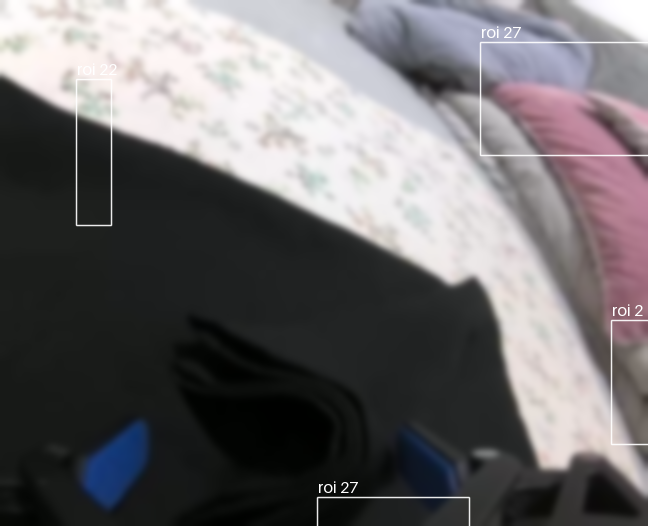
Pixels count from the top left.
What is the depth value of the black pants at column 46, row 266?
~14.7 cm

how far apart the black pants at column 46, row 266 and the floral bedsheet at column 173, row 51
~26.4 cm

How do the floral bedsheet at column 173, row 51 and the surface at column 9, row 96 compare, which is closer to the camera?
the surface at column 9, row 96

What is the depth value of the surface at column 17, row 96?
~17.2 cm

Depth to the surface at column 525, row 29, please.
~113.4 cm

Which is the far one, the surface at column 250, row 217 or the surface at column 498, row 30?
the surface at column 498, row 30

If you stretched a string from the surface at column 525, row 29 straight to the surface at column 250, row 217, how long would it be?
~126.8 cm

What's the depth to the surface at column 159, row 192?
~20.6 cm

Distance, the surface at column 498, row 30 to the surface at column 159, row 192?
~111.9 cm

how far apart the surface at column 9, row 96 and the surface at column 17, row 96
~0.4 cm

